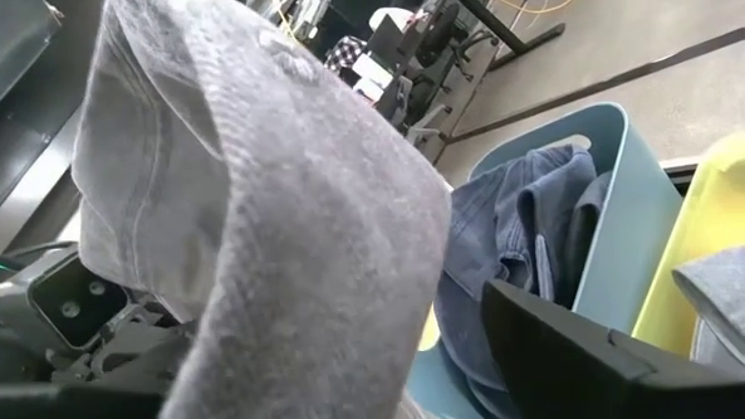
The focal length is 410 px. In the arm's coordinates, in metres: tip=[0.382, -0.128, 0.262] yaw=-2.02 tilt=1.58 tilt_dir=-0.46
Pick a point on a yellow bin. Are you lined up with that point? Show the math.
Yellow bin: pixel (710, 224)
Going straight down, the gripper lands at: (390, 297)
Error right in the picture: about 0.105 m
Error up in the picture: about 0.168 m
Picture right, in the arm's axes = (cos(yaw), sin(yaw)) = (cos(-2.02), sin(-2.02)) = (-0.434, -0.901)
Picture up, in the arm's axes = (-sin(yaw), cos(yaw)) = (0.901, -0.434)
Move = error right * picture right + error up * picture up = 0.105 * (-0.434, -0.901) + 0.168 * (0.901, -0.434) = (0.106, -0.168) m
New position = tip + move = (0.382, -0.128) + (0.106, -0.168) = (0.488, -0.296) m
Distance to move = sqrt(0.106^2 + (-0.168)^2) = 0.199 m
Lined up (within 0.02 m)? 0.199 >= 0.02, so no
